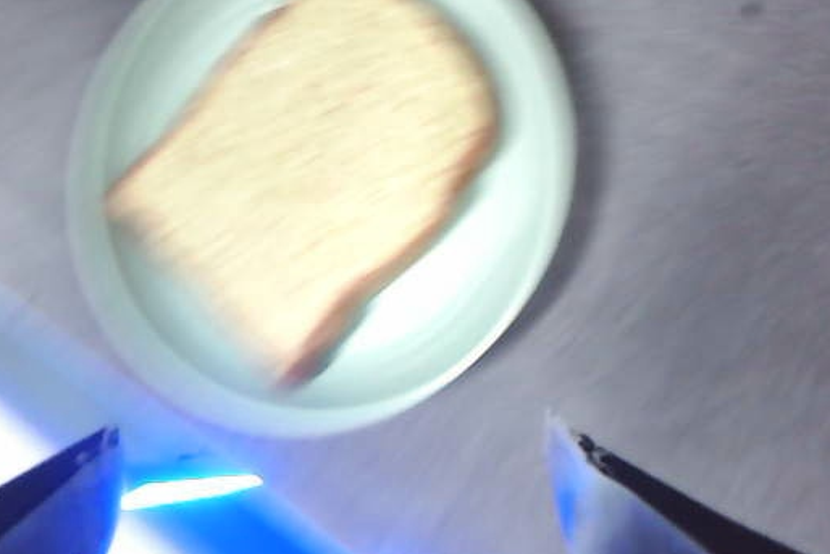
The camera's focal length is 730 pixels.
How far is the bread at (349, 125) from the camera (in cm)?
28.6
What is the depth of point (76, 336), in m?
0.342
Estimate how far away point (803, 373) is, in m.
0.239
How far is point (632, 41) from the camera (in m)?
0.261
